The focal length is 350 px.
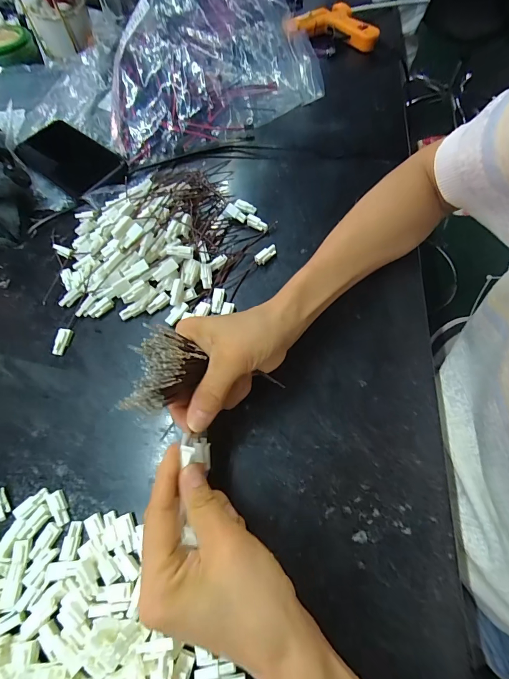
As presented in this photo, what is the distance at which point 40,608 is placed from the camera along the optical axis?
0.253 m

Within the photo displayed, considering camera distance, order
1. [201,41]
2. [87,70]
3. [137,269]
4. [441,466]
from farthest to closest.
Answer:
[87,70]
[201,41]
[137,269]
[441,466]

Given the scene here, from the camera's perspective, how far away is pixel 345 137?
437mm

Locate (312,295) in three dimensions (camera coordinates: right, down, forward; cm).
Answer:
(5.0, -3.8, 29.1)

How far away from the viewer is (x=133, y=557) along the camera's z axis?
26.5 centimetres

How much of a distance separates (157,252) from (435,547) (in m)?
0.336

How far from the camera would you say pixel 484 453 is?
30.7 centimetres

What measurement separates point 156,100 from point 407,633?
0.569m

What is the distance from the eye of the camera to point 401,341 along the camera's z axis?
1.046 ft

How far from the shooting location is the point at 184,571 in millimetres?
195

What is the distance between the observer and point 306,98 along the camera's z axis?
1.544 feet

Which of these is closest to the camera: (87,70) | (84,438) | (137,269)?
(84,438)

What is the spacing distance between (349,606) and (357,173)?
0.419 m

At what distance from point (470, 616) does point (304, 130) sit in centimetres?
58.3

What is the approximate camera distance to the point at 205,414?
24.8cm

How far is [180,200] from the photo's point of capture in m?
0.380

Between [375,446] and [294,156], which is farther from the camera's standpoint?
[294,156]

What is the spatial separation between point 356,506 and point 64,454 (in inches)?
9.40

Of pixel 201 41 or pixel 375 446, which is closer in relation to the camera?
pixel 375 446

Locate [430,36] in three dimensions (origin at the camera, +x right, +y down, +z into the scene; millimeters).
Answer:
(628, -1082, 1172)

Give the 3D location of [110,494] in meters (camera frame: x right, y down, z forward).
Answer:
(-0.112, 0.121, 0.286)

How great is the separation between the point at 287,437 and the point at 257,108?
436 mm

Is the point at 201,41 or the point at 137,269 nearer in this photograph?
the point at 137,269
